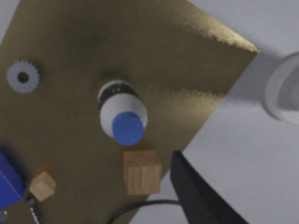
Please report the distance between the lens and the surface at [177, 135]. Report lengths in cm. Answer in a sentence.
Seen from the camera, the surface at [177, 135] lies at a depth of 39.2 cm.
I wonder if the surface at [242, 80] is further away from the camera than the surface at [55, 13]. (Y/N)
Y
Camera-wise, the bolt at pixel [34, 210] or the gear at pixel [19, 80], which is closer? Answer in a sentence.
Depth-wise, of the bolt at pixel [34, 210] and the gear at pixel [19, 80], the nearer is the gear.
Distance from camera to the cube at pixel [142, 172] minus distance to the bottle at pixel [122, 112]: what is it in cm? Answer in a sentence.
Relative to the bottle at pixel [122, 112], the cube at pixel [142, 172] is further back by 8.4 cm.
